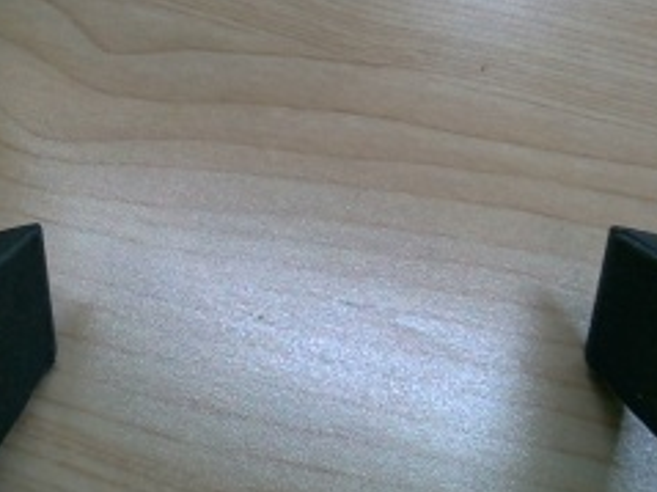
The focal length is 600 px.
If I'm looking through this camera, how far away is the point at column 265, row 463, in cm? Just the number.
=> 8.8
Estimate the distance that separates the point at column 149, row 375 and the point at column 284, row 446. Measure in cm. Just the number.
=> 2.3
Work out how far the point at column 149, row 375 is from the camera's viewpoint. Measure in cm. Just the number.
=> 9.2
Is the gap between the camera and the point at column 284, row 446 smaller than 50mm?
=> no
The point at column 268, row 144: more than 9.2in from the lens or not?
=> no
